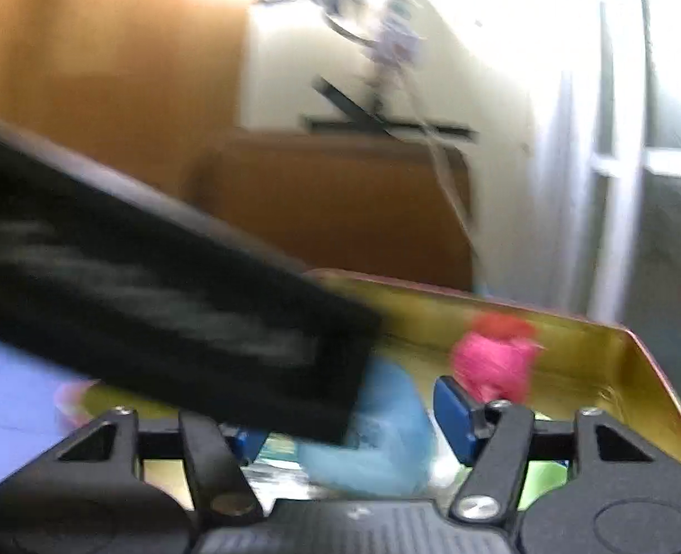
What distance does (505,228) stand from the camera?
23.49 inches

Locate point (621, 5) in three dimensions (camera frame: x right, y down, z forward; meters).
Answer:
(0.347, -0.345, 0.347)

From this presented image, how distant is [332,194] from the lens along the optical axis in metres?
0.50

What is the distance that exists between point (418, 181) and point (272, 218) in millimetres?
188

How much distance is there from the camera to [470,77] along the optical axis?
531 millimetres

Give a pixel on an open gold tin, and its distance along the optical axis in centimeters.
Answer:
[615,368], 31.8 centimeters

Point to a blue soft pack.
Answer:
(393,440)

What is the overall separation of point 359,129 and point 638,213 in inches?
14.21

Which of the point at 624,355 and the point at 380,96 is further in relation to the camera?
the point at 380,96

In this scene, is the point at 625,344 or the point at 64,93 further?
the point at 64,93

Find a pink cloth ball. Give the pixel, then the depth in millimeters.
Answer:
(493,363), 310 millimeters

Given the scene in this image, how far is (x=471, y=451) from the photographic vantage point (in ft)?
0.30

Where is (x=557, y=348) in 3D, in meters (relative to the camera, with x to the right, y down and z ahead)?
(0.205, 0.067, 0.351)

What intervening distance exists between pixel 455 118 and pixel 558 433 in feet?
1.77

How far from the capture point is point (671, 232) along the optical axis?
0.34m

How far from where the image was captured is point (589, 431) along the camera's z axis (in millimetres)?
73

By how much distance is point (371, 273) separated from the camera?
52.3cm

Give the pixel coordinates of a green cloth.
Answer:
[543, 476]

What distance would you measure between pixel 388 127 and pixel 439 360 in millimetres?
307

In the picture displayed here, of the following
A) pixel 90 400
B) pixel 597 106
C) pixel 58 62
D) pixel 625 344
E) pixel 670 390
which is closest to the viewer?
pixel 90 400

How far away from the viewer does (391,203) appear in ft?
1.68
